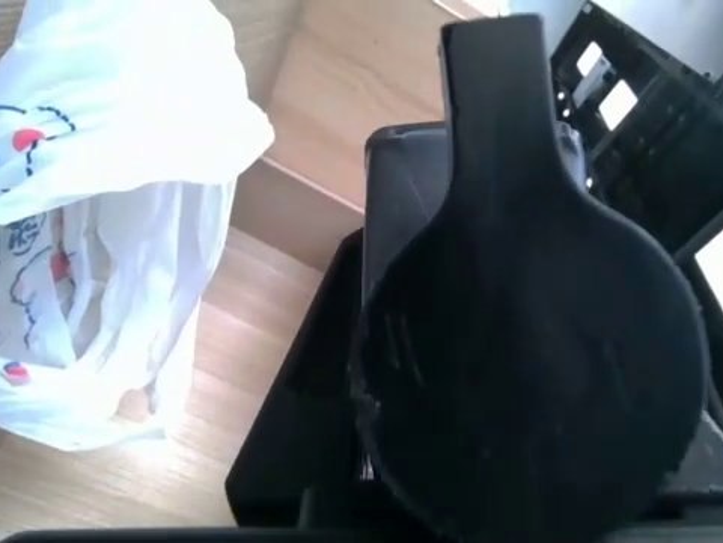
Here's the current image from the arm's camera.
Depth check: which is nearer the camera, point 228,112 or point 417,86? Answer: Point 228,112.
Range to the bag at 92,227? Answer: Approx. 425 mm.
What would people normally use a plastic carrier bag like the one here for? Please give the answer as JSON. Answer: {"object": "plastic bag", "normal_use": "carrying shopping or other items"}
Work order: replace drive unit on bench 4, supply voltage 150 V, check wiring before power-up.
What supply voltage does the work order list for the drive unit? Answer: 150 V
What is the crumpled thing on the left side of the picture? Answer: A white plastic bag
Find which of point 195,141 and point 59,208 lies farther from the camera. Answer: Point 59,208.
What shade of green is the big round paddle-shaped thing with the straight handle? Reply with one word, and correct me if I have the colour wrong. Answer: Black
